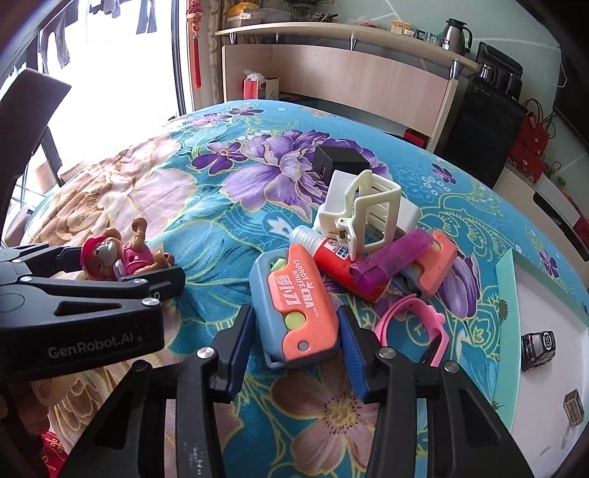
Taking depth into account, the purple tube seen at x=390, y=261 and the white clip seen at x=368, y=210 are 3.6 centimetres apart.
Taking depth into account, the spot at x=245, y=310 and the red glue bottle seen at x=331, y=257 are 6.4 centimetres apart.
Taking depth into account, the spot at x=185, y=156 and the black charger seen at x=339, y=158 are 18.3 centimetres apart.
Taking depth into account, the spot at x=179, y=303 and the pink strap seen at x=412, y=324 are 15.6 centimetres apart.
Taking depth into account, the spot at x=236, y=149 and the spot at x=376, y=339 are 26.0 centimetres apart.
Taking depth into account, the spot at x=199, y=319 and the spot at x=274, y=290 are 5.2 centimetres apart.
